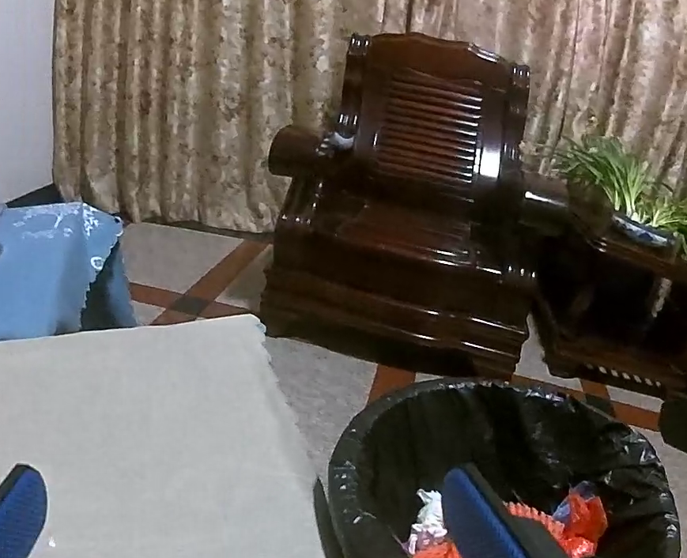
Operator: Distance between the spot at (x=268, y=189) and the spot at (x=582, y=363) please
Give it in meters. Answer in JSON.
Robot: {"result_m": 1.54}
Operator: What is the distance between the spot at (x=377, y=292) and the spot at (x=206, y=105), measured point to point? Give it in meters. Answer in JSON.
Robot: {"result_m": 1.33}
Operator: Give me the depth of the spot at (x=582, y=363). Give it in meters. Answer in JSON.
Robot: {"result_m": 1.54}
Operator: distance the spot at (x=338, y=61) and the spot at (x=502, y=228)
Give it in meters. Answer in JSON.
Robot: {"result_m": 1.01}
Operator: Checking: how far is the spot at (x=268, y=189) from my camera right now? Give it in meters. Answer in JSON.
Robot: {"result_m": 2.24}
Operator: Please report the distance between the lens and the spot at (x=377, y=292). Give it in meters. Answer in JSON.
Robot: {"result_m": 1.39}
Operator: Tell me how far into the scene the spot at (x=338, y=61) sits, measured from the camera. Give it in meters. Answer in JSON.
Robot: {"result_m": 1.90}
